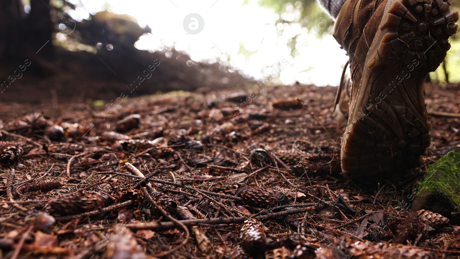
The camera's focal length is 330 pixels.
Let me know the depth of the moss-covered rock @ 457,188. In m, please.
Depth: 0.408 metres.
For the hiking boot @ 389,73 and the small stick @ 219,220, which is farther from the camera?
The hiking boot is further.
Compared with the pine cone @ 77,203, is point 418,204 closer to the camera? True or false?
false
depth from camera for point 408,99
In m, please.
Close to 0.442 metres.
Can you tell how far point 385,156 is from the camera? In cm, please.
Maybe 45.3 centimetres.
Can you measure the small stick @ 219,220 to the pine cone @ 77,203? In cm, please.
14.2 centimetres
